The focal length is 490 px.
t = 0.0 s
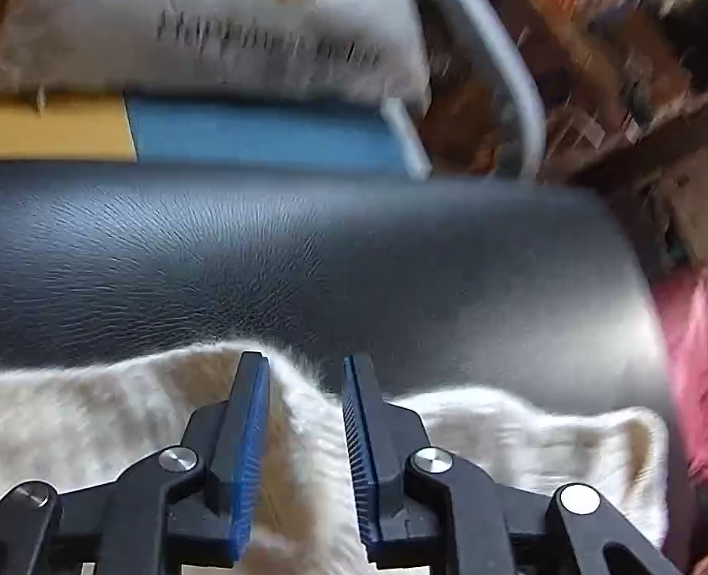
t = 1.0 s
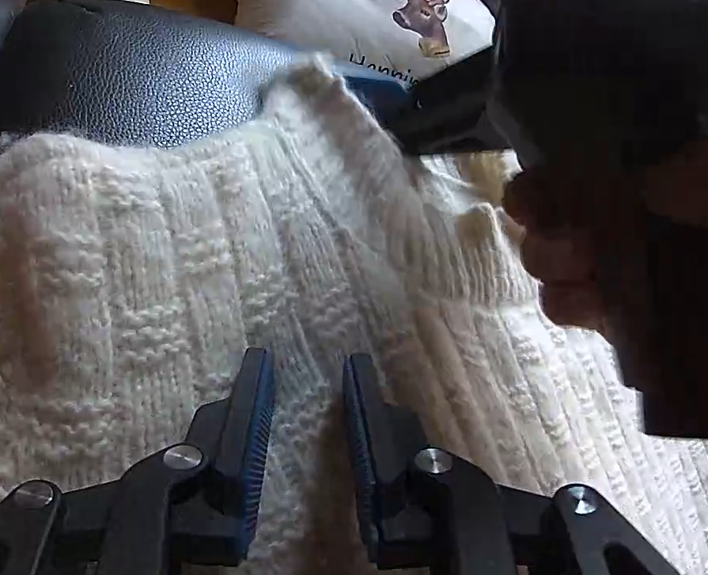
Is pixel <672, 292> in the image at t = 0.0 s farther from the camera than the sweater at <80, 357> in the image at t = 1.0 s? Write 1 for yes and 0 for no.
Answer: 1
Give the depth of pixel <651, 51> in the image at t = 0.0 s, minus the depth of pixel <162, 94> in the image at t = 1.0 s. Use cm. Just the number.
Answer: 145.7
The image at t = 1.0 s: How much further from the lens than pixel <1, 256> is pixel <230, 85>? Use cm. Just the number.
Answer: 8.5
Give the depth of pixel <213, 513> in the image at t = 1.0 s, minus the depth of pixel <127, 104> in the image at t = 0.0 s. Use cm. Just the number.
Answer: -31.9
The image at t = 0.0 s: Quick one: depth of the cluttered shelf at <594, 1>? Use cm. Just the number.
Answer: 110.6
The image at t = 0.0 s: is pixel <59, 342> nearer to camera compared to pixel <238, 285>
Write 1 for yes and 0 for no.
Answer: 1
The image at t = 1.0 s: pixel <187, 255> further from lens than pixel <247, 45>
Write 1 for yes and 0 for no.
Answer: 0
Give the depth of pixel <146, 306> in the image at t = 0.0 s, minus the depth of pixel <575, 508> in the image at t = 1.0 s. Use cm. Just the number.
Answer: 8.2
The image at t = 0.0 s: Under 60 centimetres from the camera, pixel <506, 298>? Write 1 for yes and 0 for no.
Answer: 1
